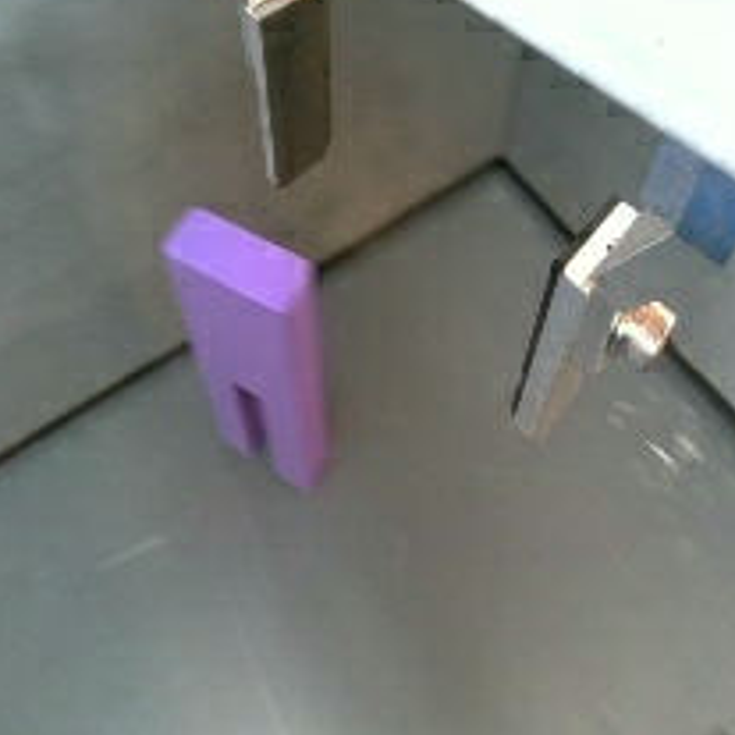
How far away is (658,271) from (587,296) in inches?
0.50

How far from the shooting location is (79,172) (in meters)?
0.271

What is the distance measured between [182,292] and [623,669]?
21.6cm

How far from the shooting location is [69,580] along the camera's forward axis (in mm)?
248

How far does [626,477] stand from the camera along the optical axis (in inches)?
10.85

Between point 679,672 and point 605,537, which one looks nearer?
point 679,672

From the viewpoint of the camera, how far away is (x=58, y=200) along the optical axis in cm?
26.8

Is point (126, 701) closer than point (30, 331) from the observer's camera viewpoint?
Yes

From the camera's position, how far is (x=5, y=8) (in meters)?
0.252

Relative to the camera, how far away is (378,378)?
0.987 ft

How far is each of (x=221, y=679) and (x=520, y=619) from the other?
13.0 cm

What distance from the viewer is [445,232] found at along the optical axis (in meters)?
0.352

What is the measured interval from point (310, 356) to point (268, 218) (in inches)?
4.47

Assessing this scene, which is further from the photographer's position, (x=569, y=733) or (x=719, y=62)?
(x=569, y=733)

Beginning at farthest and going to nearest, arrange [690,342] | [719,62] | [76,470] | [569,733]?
[690,342] > [76,470] > [569,733] > [719,62]

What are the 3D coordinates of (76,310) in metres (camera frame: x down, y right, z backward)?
(-0.021, -0.145, -0.277)

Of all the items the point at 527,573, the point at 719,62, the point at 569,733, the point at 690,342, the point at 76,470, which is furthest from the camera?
the point at 690,342

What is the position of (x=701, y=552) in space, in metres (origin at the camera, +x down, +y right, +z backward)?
(0.065, 0.157, -0.258)

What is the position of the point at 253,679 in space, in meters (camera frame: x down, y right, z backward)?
(0.098, -0.048, -0.231)

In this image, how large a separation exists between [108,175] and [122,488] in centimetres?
11.6

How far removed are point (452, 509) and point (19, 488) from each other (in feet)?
0.691

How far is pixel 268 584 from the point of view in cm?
24.9

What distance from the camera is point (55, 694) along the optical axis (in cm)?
22.7
